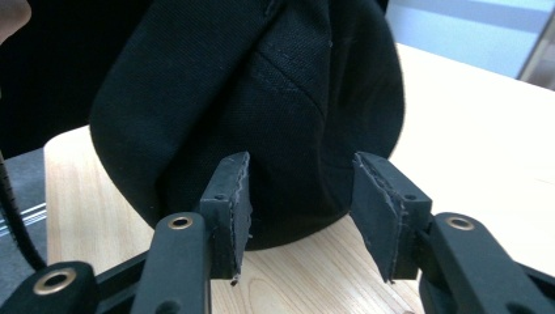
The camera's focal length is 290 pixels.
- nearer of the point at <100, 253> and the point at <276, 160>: the point at <276, 160>
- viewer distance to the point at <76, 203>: 0.27 m
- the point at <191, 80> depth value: 0.12 m
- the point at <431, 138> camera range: 0.32 m
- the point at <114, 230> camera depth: 0.24 m
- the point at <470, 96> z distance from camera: 0.39 m
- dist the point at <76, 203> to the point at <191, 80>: 0.23 m
